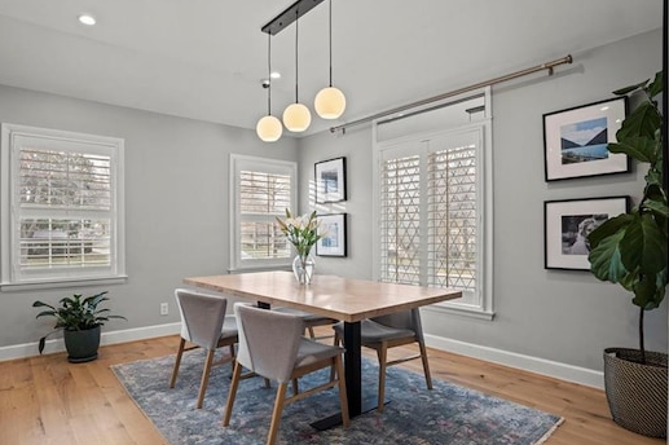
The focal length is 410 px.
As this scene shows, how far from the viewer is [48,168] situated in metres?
3.73

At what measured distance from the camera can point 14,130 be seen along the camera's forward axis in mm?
3534

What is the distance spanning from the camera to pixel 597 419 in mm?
2559

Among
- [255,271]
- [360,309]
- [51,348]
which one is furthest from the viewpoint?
[255,271]

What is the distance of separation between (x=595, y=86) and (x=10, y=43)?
14.4ft

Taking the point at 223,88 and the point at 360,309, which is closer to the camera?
the point at 360,309

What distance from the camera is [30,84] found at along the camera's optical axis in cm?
356

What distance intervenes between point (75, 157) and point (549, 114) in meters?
4.24

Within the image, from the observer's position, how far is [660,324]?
9.13ft

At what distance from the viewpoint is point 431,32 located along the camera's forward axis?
10.9ft

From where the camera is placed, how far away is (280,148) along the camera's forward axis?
551 centimetres

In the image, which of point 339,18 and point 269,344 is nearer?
point 269,344

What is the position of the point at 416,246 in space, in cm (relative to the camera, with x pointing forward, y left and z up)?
(424, -82, -25)

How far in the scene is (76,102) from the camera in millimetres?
3901

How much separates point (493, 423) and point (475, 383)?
0.68 metres

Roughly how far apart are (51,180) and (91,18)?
1669 mm

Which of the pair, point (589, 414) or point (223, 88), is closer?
point (589, 414)

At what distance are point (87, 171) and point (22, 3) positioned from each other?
1663 mm

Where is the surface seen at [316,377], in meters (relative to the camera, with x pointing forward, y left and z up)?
(3.26, 0.15, -1.25)

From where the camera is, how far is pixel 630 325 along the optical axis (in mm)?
2933

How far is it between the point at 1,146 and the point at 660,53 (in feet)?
16.8

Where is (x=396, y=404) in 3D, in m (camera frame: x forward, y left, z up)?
(2.71, -0.41, -1.21)

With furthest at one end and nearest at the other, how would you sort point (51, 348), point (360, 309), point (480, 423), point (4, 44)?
point (51, 348)
point (4, 44)
point (480, 423)
point (360, 309)
